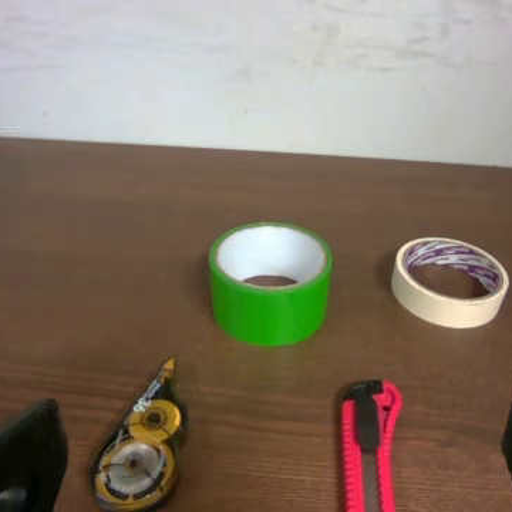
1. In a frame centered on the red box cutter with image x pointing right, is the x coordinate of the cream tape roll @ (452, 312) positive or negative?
Positive
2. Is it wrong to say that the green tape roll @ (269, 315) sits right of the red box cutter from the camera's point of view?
Yes
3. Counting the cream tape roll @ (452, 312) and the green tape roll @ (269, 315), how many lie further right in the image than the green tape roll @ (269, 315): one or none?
One
